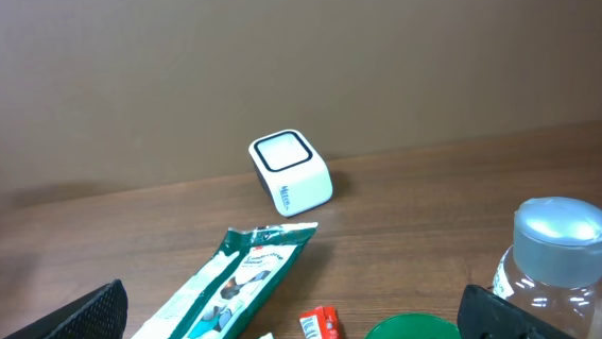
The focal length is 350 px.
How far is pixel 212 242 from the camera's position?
18.54 inches

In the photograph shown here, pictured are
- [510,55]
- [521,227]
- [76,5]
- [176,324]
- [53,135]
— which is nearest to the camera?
[521,227]

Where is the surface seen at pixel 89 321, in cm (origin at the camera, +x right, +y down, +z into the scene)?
(-4.8, 3.5, 7.6)

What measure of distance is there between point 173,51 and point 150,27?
0.171 ft

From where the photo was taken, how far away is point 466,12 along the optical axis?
502mm

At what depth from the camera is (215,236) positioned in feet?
1.588

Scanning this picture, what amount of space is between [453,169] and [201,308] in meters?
0.391

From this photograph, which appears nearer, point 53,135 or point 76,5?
point 76,5

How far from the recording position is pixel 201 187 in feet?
2.149

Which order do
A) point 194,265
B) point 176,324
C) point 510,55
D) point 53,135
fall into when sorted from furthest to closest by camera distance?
1. point 53,135
2. point 510,55
3. point 194,265
4. point 176,324

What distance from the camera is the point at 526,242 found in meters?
0.140

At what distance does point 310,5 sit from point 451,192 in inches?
13.41

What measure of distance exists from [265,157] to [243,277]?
8.15 inches

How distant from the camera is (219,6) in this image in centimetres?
54.1

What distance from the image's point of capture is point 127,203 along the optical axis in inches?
26.18

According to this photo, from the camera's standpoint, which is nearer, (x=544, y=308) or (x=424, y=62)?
(x=544, y=308)

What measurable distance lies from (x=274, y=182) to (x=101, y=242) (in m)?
0.311

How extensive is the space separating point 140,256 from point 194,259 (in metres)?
0.098

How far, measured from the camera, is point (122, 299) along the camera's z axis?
0.299 ft

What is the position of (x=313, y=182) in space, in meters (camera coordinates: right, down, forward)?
(0.018, 0.018, 0.486)

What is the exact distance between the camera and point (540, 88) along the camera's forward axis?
1.766 feet

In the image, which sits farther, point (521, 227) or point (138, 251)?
point (138, 251)

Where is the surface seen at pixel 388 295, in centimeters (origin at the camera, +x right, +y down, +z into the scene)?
(8.2, 12.0, 32.5)
